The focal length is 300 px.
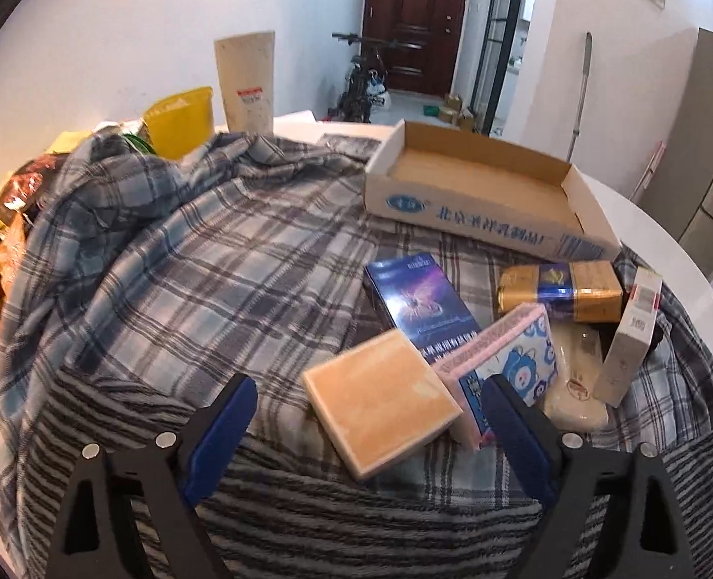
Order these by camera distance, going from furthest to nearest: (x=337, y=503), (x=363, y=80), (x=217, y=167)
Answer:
(x=363, y=80), (x=217, y=167), (x=337, y=503)

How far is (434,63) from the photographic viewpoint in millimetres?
2986

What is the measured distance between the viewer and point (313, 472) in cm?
12.4

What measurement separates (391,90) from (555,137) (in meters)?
2.987

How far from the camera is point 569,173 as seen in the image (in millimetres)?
309

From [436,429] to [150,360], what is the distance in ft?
0.580

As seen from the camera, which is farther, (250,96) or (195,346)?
(250,96)

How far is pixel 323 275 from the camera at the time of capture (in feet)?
0.702

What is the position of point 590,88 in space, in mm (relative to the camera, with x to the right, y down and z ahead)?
(1113, -982, 880)

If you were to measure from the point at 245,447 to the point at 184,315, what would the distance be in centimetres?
10.9

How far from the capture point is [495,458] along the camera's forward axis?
13.8 centimetres

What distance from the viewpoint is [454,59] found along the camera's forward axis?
2.886 m

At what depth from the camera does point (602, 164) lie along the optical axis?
114.4 centimetres

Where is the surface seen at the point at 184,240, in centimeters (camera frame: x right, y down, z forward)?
(-15.6, -4.4, 24.1)

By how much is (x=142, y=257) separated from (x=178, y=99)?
0.332 metres

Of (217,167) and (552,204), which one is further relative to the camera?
(552,204)

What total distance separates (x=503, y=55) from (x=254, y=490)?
267.0 centimetres

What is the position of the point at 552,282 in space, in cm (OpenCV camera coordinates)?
(12.9, -0.5, 17.0)

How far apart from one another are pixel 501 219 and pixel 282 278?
17.7 centimetres

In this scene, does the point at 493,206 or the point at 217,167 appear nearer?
the point at 493,206

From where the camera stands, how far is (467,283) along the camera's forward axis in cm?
22.4

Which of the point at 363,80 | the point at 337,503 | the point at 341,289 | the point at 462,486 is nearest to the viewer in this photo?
the point at 337,503

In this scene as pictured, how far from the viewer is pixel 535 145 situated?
1.219 metres
